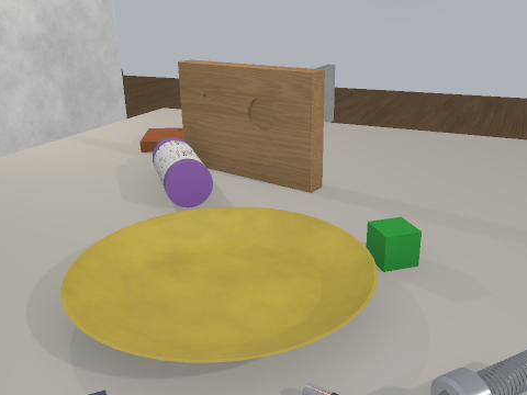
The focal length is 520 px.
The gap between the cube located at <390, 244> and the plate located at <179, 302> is 15 mm.
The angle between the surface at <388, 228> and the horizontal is 1 degree.
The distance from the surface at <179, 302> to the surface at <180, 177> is 208 mm.
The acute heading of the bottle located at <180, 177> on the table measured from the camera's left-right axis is 72 degrees.
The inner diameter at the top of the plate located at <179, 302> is 239 mm.
